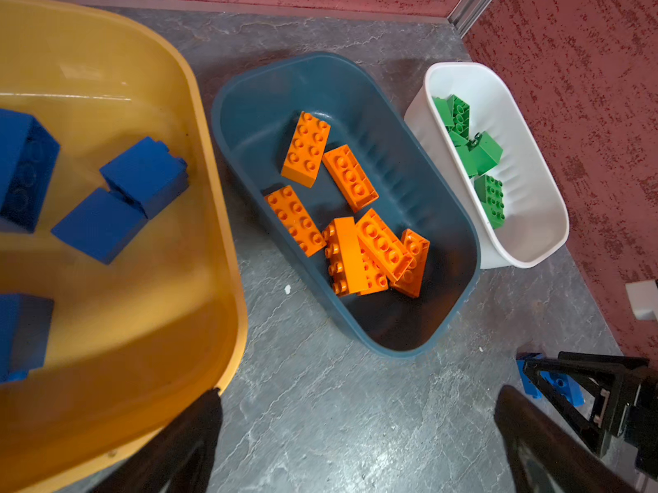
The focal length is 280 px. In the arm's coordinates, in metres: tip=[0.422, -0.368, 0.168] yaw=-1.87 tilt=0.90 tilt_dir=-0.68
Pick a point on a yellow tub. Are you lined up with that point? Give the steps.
Yellow tub: pixel (117, 324)
Going straight down, the gripper lands at: (276, 376)
Gap right in the picture ≈ -0.110 m
Gap up in the picture ≈ 0.034 m
Picture right, in the arm's axes = (cos(yaw), sin(yaw)) = (cos(-1.87), sin(-1.87)) = (-0.295, -0.956)
Picture up, in the arm's axes = (-sin(yaw), cos(yaw)) = (0.956, -0.295)
Move = gap right × picture right + gap up × picture up = -0.110 × (-0.295, -0.956) + 0.034 × (0.956, -0.295) = (0.065, 0.095) m
Target = tip + move = (0.422, -0.368) + (0.065, 0.095) = (0.487, -0.273) m
Length of the move = √(0.065² + 0.095²) = 0.115 m
Lined up (within 0.02 m)? 0.115 ≥ 0.02, so no
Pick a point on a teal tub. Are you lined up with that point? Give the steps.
Teal tub: pixel (267, 88)
Going straight down, the gripper lands at: (276, 376)
Gap right in the picture ≈ -0.038 m
Gap up in the picture ≈ 0.211 m
Picture right, in the arm's axes = (cos(yaw), sin(yaw)) = (cos(-1.87), sin(-1.87)) = (-0.295, -0.956)
Picture up, in the arm's axes = (-sin(yaw), cos(yaw)) = (0.956, -0.295)
Move = gap right × picture right + gap up × picture up = -0.038 × (-0.295, -0.956) + 0.211 × (0.956, -0.295) = (0.213, -0.026) m
Target = tip + move = (0.422, -0.368) + (0.213, -0.026) = (0.635, -0.394) m
Length of the move = √(0.213² + (-0.026)²) = 0.215 m
Lined up (within 0.02 m)? 0.215 ≥ 0.02, so no
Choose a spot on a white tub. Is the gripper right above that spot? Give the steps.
White tub: pixel (531, 238)
Going straight down, the gripper lands at: (276, 376)
Gap right in the picture ≈ 0.324 m
Gap up in the picture ≈ 0.152 m
Picture right, in the arm's axes = (cos(yaw), sin(yaw)) = (cos(-1.87), sin(-1.87)) = (-0.295, -0.956)
Picture up, in the arm's axes = (-sin(yaw), cos(yaw)) = (0.956, -0.295)
Move = gap right × picture right + gap up × picture up = 0.324 × (-0.295, -0.956) + 0.152 × (0.956, -0.295) = (0.050, -0.355) m
Target = tip + move = (0.422, -0.368) + (0.050, -0.355) = (0.472, -0.723) m
Length of the move = √(0.050² + (-0.355)²) = 0.359 m
Lined up (within 0.02 m)? 0.359 ≥ 0.02, so no
